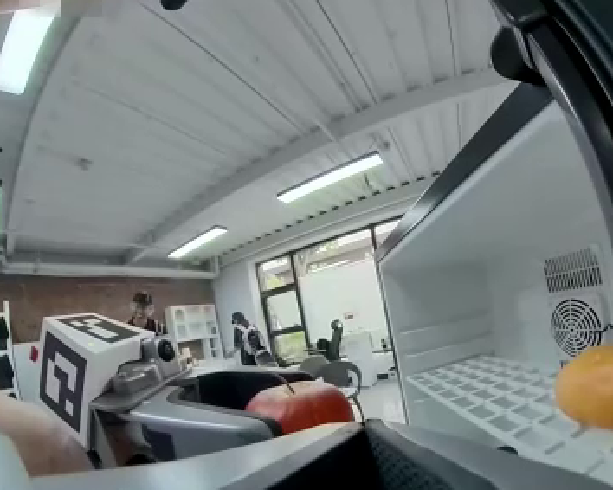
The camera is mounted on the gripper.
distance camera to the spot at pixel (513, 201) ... 16.5 cm
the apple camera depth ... 14.4 cm
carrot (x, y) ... Not in view
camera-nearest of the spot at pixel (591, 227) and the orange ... The orange
